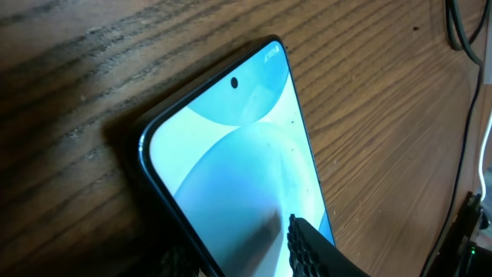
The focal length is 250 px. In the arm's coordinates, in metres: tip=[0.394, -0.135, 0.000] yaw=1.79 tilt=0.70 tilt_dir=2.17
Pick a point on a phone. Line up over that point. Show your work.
Phone: at (221, 152)
Spot straight below the gripper: (244, 227)
Error right in the picture: about -0.011 m
Error up in the picture: about 0.031 m
Picture right, in the arm's axes = (cos(yaw), sin(yaw)) = (cos(1.79), sin(1.79)) = (-0.217, 0.976)
Picture up, in the arm's axes = (-sin(yaw), cos(yaw)) = (-0.976, -0.217)
Move = error right * picture right + error up * picture up = -0.011 * (-0.217, 0.976) + 0.031 * (-0.976, -0.217) = (-0.028, -0.017) m
Target = tip + move = (0.394, -0.135) + (-0.028, -0.017) = (0.366, -0.152) m
Distance to move = sqrt((-0.028)^2 + (-0.017)^2) = 0.033 m
Lined up already (within 0.02 m)? 0.033 >= 0.02, so no
